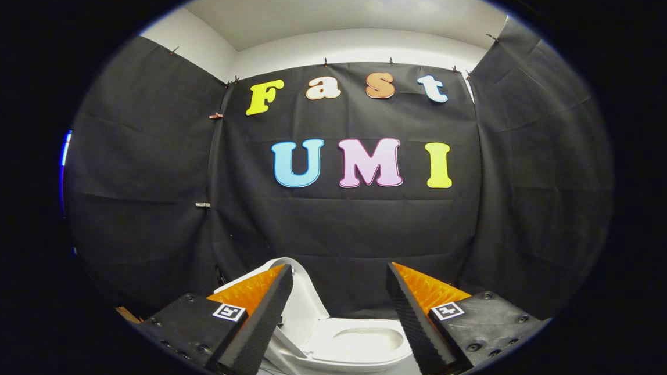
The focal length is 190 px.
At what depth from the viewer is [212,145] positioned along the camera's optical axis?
113.6 centimetres

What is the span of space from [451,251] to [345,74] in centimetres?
159.9

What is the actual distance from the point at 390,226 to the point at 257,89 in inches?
61.29

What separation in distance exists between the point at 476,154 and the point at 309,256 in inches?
48.21

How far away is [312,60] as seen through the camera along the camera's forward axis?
1377mm

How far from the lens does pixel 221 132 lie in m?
1.169

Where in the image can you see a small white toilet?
(348, 345)

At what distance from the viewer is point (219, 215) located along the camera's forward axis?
103.0 centimetres

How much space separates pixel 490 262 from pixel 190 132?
6.627 feet

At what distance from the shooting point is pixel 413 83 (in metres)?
1.113

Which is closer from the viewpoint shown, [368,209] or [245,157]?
[368,209]

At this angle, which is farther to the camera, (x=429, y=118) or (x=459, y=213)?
(x=429, y=118)

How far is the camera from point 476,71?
0.879 m

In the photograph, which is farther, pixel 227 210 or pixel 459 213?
pixel 227 210

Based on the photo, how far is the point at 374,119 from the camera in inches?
43.01

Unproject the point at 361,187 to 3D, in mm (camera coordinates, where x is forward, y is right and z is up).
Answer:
(978, 142, 2)

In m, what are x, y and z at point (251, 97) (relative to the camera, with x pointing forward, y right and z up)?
(1.295, -0.674, 0.847)

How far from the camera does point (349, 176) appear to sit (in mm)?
1001
